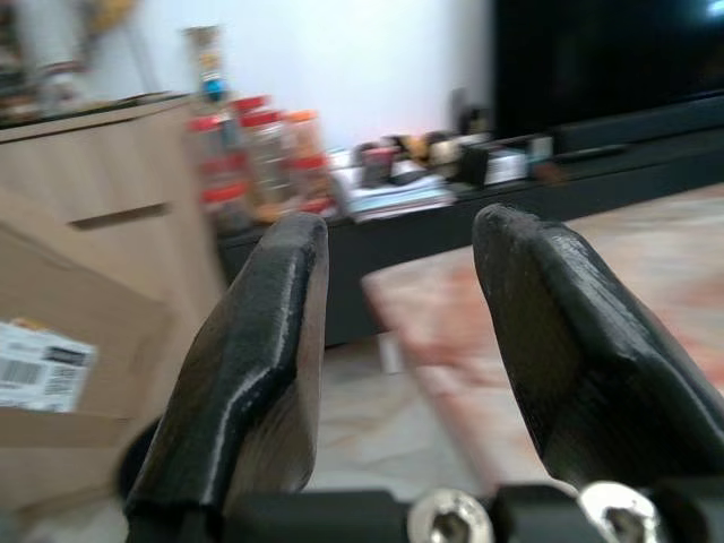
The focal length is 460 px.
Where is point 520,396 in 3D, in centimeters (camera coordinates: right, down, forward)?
(2.8, 2.2, 7.9)

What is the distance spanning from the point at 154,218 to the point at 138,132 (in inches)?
6.16

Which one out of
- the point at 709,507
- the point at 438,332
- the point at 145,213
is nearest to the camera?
the point at 709,507

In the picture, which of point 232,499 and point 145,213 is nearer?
point 232,499

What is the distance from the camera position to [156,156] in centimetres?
83.7

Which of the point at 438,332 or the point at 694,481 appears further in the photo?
the point at 438,332

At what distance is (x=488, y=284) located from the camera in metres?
0.09

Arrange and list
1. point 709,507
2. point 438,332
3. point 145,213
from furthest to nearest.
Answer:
point 145,213 → point 438,332 → point 709,507

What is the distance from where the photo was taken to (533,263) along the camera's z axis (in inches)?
2.76

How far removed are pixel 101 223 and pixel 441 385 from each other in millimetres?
763

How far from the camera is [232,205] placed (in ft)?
3.40

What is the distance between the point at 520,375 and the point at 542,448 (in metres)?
0.01

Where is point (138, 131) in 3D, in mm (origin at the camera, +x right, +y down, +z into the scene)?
(-394, -244, 825)

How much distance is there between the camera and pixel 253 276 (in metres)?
0.07

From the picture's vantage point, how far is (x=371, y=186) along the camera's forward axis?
3.660 feet

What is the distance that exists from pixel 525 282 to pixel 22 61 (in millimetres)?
1271

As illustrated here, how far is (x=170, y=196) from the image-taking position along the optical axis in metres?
0.85

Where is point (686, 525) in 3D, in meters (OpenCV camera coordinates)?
(0.038, 0.030, 0.053)

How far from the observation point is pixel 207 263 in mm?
974

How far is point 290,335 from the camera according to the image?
6.1 cm

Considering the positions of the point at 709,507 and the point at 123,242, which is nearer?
the point at 709,507

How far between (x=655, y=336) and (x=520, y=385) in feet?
0.08
